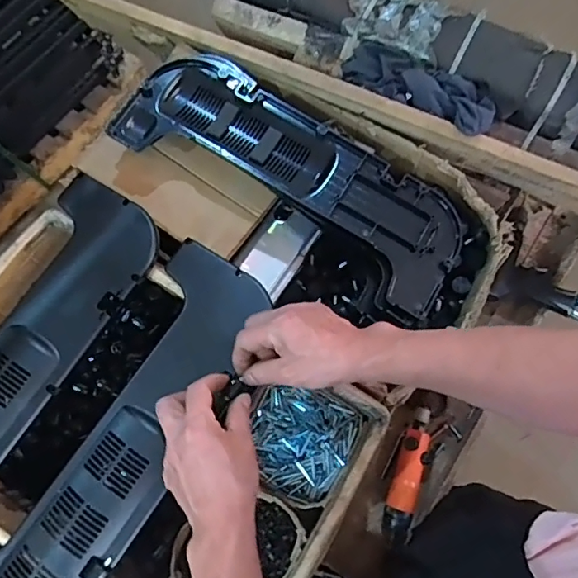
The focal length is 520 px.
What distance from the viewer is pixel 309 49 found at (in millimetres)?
789

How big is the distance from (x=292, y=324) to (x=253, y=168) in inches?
11.24

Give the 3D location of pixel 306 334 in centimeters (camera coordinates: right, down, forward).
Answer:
(1.7, 4.4, 50.1)

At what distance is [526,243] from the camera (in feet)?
2.90

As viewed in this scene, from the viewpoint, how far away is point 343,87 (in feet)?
2.43

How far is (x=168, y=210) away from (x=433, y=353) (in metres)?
0.43

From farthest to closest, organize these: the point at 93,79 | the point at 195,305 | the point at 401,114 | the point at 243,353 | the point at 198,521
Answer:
the point at 93,79, the point at 401,114, the point at 195,305, the point at 243,353, the point at 198,521

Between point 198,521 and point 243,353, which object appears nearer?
point 198,521

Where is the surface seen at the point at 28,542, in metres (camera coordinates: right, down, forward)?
(-0.276, 0.269, 0.547)

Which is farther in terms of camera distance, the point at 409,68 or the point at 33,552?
the point at 409,68

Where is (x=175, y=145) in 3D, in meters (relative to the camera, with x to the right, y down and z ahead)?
(-0.166, -0.210, 0.755)

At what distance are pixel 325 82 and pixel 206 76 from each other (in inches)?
6.73

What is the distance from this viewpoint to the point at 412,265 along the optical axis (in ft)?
2.23

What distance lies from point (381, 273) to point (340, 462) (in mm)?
254

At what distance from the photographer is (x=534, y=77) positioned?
2.347ft

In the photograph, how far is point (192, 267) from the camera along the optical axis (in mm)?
648

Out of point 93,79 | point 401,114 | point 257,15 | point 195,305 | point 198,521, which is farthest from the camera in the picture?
point 93,79

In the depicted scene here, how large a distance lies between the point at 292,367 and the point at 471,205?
1.258 feet

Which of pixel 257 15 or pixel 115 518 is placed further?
pixel 257 15

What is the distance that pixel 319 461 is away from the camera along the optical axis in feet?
2.25

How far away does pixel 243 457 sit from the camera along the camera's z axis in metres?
0.49

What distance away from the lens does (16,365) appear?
600 mm

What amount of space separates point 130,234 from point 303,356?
0.30m
